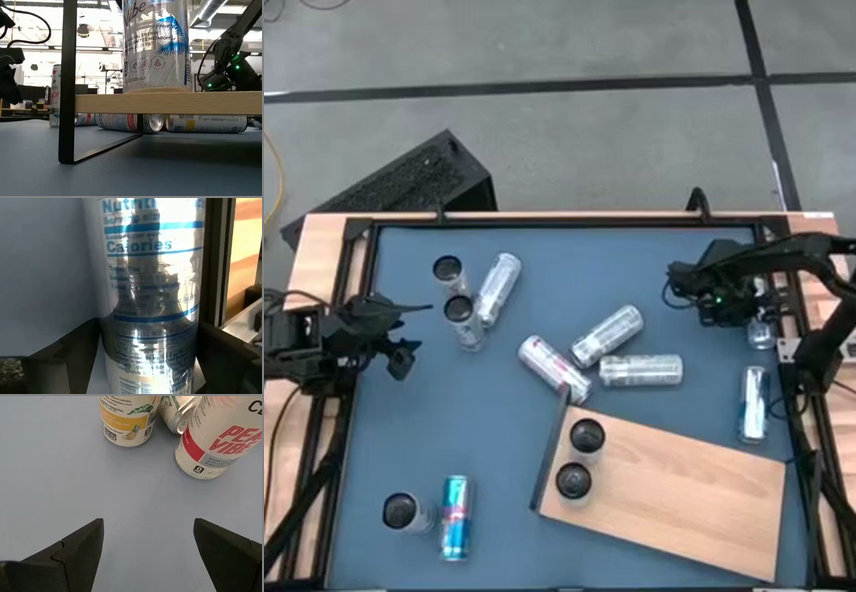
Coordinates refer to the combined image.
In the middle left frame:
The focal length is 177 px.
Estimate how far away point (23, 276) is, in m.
0.078
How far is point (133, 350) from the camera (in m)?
0.079
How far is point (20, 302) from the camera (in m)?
0.079
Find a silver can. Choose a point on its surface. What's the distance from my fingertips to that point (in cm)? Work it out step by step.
Where the fingertips would meet: pixel (145, 326), depth ≈ 10.9 cm
Silver can: pixel (151, 279), depth ≈ 7.0 cm
Forward = object depth − fingertip depth = 7.0 − 10.9 = -3.9 cm
Right of the fingertips ≈ -0.2 cm
Down from the fingertips ≈ -2.5 cm
Distance = √(forward² + right² + down²) = √((-3.9)² + (-0.2)² + (-2.5)²) = 4.6 cm
